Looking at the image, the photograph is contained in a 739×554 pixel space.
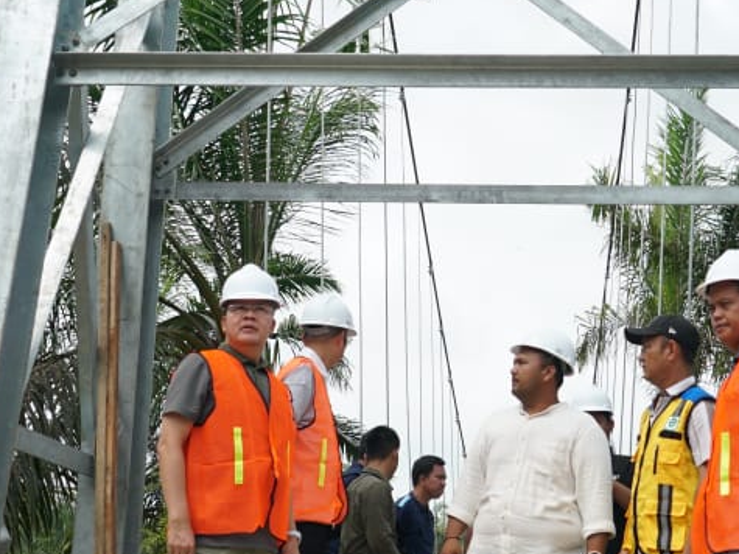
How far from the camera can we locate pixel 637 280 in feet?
74.8

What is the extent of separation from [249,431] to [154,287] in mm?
683

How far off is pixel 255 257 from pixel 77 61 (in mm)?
11441

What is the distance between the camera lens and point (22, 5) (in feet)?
12.4

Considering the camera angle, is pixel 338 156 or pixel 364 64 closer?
pixel 364 64

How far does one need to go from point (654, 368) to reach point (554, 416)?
1.36ft

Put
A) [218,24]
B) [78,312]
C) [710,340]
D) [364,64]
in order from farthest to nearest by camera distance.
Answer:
1. [710,340]
2. [218,24]
3. [78,312]
4. [364,64]

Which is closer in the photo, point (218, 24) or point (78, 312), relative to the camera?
point (78, 312)

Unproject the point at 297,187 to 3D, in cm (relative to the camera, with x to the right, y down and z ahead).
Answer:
(-27, -34, 579)

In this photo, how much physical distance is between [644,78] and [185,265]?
37.4 ft

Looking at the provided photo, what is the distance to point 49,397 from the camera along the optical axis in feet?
40.3

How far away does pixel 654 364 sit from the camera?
5.57m

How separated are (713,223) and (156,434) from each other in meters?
9.70

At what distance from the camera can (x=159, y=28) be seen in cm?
565

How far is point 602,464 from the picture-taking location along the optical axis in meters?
5.51

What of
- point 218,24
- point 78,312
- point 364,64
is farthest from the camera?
point 218,24

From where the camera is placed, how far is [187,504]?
5.14 metres

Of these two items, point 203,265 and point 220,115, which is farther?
point 203,265

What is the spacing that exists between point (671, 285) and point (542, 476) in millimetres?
17400

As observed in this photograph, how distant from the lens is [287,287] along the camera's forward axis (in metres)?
17.7

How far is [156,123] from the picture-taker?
5.71m

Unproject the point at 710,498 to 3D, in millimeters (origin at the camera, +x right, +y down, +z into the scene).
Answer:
(1083, 705, 4779)

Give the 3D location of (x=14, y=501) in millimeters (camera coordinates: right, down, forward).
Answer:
(-2775, 1761, 12003)
